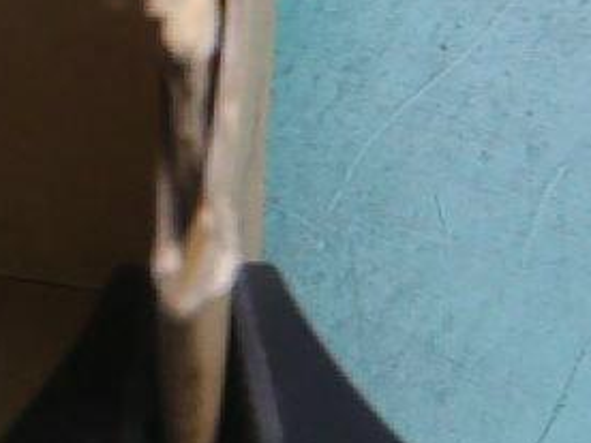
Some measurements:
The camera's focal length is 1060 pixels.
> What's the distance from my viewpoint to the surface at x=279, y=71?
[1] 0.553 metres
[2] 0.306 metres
[2] 0.306 metres
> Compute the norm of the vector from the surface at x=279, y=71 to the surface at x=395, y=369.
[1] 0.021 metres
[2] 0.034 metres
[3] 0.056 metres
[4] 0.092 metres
[4] 0.092 metres
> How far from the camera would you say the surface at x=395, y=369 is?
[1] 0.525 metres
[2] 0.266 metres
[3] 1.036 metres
[2] 0.266 metres
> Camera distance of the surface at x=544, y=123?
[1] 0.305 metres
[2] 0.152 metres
[1] 0.305 metres
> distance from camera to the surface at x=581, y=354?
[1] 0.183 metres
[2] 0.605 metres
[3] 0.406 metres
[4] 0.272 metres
[4] 0.272 metres
